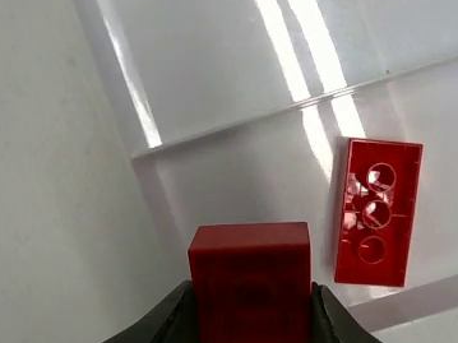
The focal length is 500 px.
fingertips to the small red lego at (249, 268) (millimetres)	14
